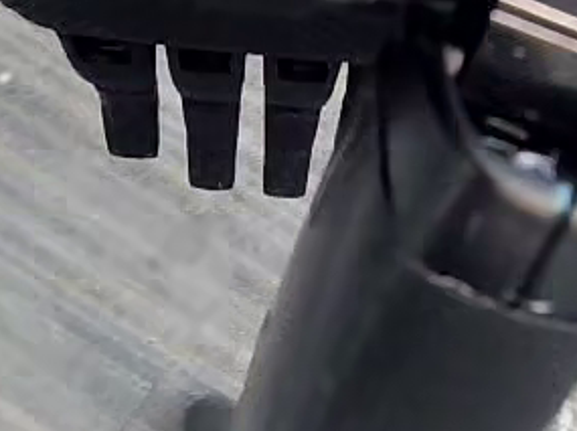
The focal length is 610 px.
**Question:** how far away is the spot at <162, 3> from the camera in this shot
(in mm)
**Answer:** 68 millimetres

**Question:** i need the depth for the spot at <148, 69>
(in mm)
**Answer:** 131 millimetres

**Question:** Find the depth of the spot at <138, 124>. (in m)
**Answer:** 0.162 metres

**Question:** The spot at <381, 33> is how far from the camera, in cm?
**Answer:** 6.7 centimetres

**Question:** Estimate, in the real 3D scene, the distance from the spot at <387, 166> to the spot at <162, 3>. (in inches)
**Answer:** 1.3 inches

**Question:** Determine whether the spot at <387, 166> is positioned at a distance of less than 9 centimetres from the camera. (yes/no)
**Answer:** yes

